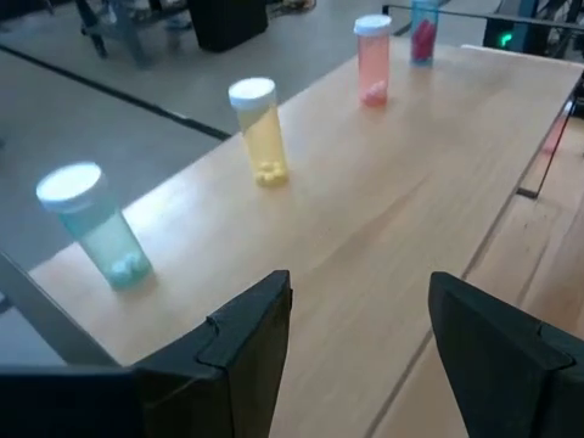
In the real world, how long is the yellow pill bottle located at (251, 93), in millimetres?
66

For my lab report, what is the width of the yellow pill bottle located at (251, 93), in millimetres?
22

